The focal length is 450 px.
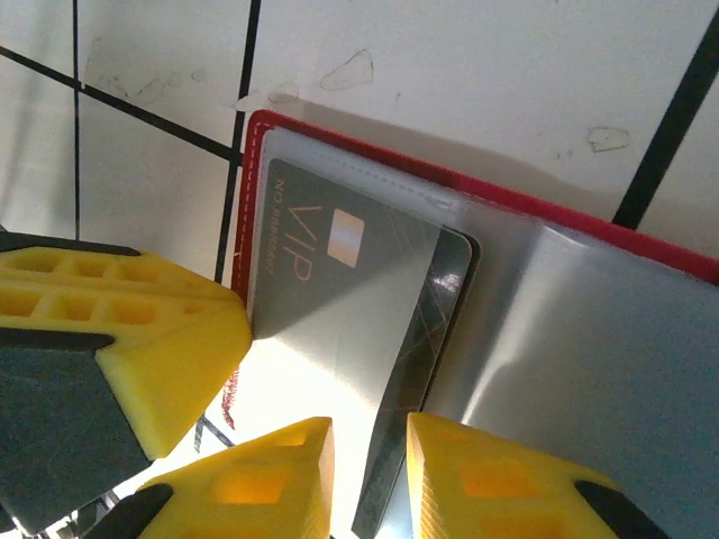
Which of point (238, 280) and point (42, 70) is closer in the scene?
point (238, 280)

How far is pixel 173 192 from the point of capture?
15.0cm

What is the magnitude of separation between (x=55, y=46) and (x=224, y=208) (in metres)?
0.119

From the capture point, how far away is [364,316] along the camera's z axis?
96 millimetres

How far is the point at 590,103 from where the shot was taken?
74 mm

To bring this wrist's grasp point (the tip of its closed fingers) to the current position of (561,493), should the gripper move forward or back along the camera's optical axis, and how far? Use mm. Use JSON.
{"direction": "back", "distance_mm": 33}

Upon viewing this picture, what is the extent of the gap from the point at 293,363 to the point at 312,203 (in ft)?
0.141

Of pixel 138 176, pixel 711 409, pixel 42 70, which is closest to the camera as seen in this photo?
pixel 711 409

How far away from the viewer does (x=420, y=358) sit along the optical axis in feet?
0.295

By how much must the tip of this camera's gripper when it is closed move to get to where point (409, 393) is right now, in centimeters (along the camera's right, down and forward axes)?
(0.9, -0.9, 0.1)

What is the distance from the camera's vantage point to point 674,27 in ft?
0.217

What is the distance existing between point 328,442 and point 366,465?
0.028 meters

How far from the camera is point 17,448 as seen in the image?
9.2cm

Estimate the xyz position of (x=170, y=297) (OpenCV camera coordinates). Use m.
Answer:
(-0.048, 0.006, 0.112)

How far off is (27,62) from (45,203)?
6.4 cm

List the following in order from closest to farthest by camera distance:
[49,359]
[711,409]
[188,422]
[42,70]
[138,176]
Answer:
1. [711,409]
2. [49,359]
3. [188,422]
4. [138,176]
5. [42,70]

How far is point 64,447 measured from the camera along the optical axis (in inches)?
3.76

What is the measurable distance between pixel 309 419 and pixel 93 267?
0.250ft

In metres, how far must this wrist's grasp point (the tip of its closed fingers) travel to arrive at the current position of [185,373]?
0.046

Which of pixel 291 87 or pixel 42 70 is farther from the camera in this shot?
pixel 42 70

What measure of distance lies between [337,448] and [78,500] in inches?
2.43

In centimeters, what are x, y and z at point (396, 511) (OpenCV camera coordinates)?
(0.9, 5.5, 10.2)

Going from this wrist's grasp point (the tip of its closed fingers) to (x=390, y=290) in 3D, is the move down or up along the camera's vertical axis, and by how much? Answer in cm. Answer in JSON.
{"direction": "up", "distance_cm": 3.1}

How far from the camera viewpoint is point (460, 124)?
88 mm

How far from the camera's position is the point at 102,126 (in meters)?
0.170

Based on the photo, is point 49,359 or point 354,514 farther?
point 354,514

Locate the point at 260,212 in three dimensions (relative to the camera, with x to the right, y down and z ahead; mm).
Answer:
(-25, -15, 110)
